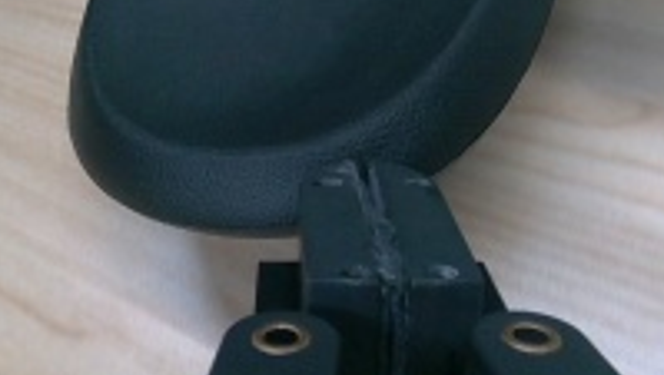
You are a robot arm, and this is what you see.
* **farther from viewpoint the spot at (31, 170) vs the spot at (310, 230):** The spot at (31, 170)
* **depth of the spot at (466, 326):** 0.078 m
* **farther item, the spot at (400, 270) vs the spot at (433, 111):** The spot at (433, 111)
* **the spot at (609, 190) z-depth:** 0.145 m
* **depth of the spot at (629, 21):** 0.164 m
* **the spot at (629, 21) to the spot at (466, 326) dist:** 0.113 m
